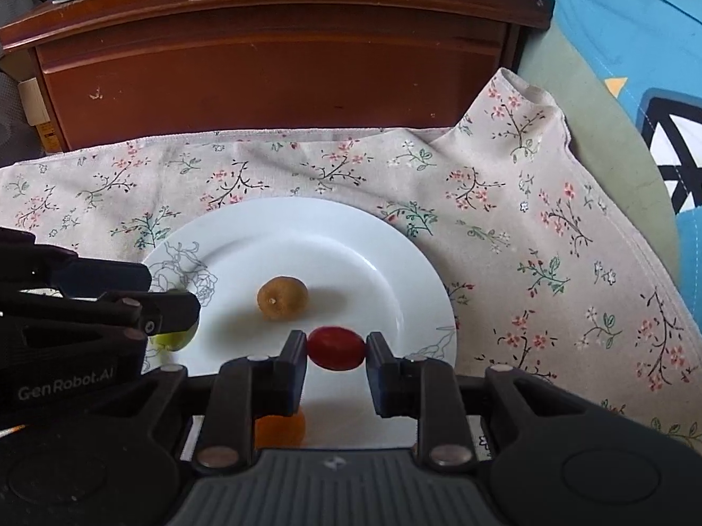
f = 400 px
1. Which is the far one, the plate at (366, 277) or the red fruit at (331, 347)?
The plate.
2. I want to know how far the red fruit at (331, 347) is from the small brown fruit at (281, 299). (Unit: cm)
About 9.0cm.
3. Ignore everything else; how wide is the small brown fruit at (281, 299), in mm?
About 29mm.
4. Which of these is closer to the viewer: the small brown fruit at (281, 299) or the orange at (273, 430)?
The orange.
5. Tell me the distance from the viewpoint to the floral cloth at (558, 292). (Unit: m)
About 0.251m.
